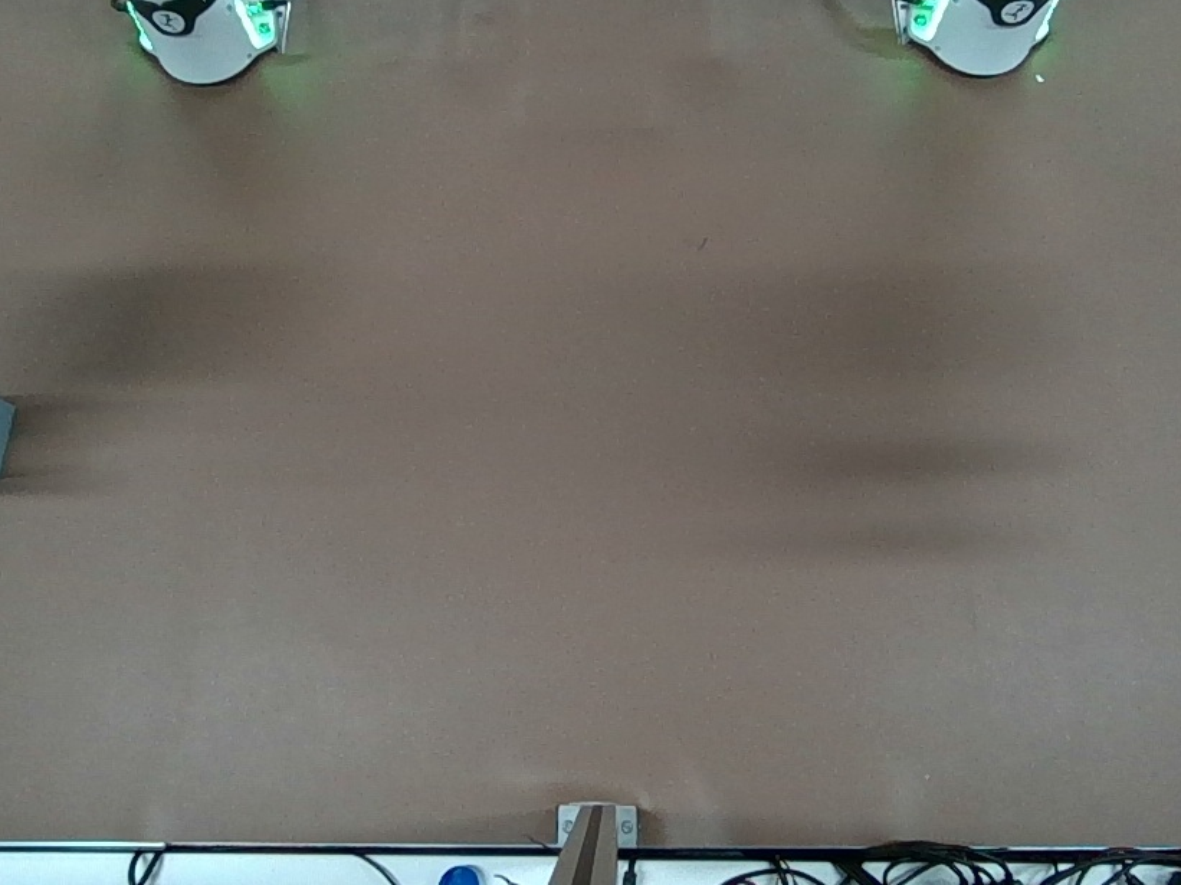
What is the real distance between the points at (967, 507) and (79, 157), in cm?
119.9
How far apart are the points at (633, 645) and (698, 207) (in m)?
0.546
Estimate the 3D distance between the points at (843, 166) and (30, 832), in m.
1.190
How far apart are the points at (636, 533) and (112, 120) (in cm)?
89.2
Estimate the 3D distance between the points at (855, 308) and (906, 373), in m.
0.100
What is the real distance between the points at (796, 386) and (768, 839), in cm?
48.9
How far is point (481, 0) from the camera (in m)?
1.322
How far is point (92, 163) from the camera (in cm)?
125.1
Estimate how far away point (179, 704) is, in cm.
101.3
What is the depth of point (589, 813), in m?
0.970
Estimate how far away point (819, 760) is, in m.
0.980
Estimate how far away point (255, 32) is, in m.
1.282
